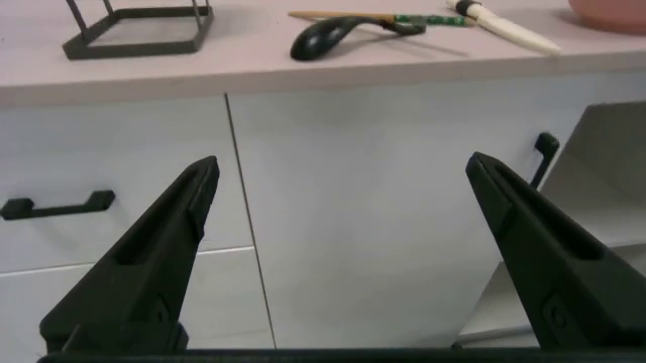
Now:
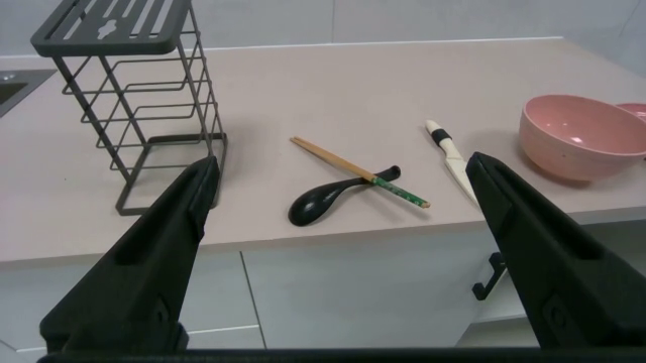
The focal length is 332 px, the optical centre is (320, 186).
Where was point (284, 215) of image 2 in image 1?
[285, 53]
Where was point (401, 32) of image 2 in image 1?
out of view
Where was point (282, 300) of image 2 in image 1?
[280, 199]
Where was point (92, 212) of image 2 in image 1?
[33, 60]
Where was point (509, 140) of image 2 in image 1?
[547, 14]
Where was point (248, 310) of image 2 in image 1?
[239, 214]
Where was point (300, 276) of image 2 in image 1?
[303, 154]
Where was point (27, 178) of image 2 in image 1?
out of view
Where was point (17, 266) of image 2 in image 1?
out of view
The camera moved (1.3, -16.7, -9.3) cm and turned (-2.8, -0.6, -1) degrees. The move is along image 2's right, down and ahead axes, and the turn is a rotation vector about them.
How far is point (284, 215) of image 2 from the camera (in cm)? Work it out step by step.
In image 1: (285, 53)
Lens distortion: small
Corrected for the turn = (285, 53) rotated by (2.8, 0.6, 1) degrees = (290, 33)
Parallax in y = 33 − 215 = -182 px
Pixels from centre = 33 − 186 = -153 px
Depth = (focal length × move down − pixels from centre × move ahead) / parallax = (332 × (-16.7) − (-153) × (-9.3)) / (-182) = (-5544.4 − 1422.9) / (-182) = -6967.3 / (-182) = 38.3 cm
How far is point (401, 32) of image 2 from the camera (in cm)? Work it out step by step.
In image 1: out of view, so can't triangulate
Depth ≈ 81.0 cm
